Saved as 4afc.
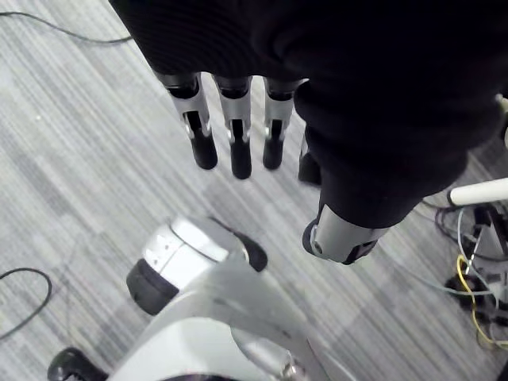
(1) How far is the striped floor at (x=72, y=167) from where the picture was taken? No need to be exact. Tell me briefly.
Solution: 21 in, roughly.
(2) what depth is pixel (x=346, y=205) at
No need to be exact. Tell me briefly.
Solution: It's roughly 3 in from the lens.
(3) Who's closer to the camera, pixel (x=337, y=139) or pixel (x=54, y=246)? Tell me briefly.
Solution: Pixel (x=337, y=139) is closer to the camera.
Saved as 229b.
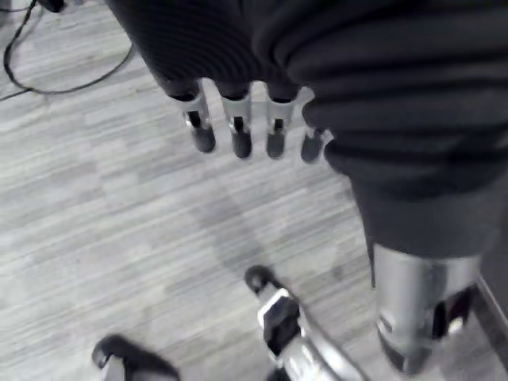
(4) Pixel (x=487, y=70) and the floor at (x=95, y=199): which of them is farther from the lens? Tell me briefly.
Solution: The floor at (x=95, y=199) is the farther one.
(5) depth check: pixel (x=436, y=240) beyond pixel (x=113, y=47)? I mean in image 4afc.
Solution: yep
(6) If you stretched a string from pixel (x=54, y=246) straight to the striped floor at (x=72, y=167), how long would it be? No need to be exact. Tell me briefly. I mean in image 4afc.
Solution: My estimate is 7 in.
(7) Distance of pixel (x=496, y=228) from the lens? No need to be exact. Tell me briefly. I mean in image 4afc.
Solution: About 27 in.
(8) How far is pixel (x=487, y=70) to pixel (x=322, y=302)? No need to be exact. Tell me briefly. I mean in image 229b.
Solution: Estimated: 22 in.
